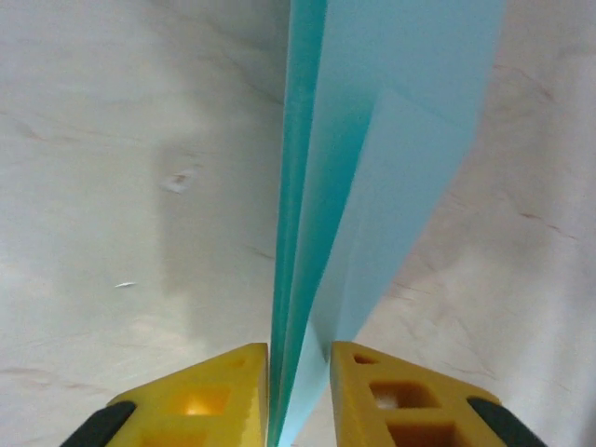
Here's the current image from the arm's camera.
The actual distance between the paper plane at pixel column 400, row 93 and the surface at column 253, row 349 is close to 10 cm.
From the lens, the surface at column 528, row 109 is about 16 cm away.
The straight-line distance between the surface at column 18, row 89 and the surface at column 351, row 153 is 9 cm.
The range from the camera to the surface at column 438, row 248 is 16 cm.
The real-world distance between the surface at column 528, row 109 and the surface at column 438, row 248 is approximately 7 cm.
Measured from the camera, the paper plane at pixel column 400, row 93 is 13 cm away.
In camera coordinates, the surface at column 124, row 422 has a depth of 6 cm.
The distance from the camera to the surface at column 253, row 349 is 9 cm.
